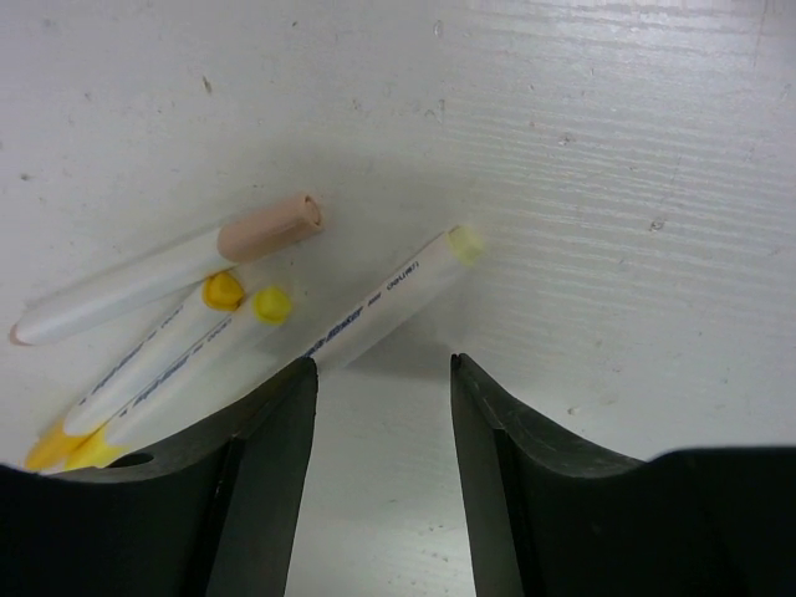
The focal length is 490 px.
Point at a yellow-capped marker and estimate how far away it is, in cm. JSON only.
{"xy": [142, 423], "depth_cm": 18.4}
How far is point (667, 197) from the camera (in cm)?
13.1
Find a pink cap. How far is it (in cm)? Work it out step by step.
Position in the image: (266, 230)
Edges: (218, 250), (320, 210)
Apparent size = √((320 − 218)² + (250 − 210)²) = 110 px
Physical size ≈ 3.3 cm
Distance = focal length × physical size ÷ apparent size = 490 × 3.3 ÷ 110 = 14.7 cm
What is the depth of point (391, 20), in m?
0.126
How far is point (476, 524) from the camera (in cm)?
9.9
